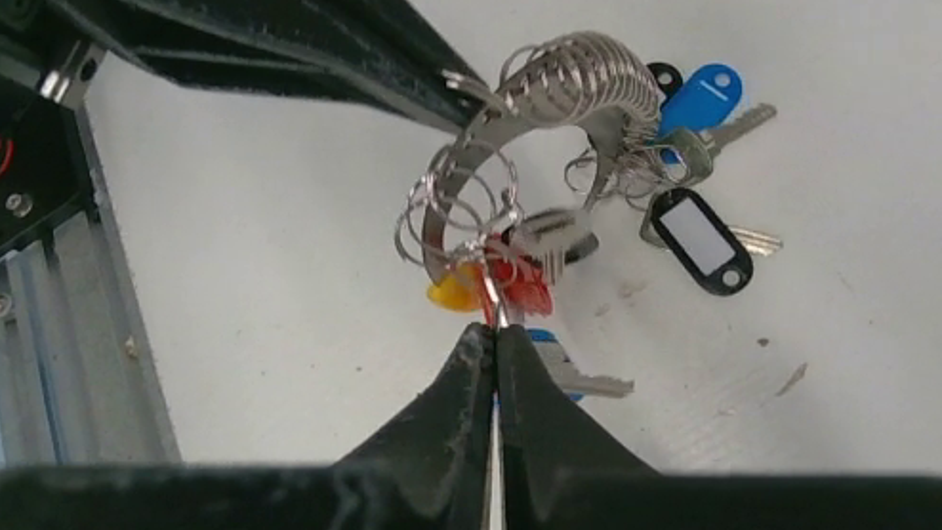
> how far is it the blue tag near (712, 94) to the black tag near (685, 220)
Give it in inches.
1.9
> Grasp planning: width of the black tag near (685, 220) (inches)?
0.8
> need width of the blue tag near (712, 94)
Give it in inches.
0.8
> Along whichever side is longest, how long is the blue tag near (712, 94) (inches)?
1.2
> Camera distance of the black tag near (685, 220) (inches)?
11.2
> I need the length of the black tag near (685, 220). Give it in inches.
1.8
